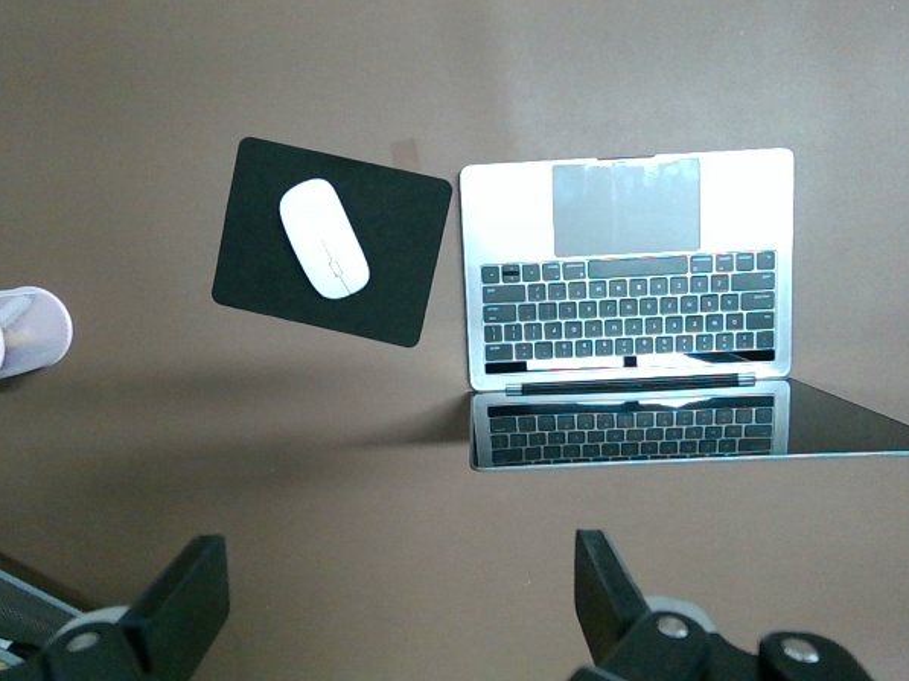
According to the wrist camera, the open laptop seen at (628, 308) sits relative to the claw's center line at 4.1 centimetres up.
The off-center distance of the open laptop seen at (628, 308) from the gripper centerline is 18.3 centimetres right.
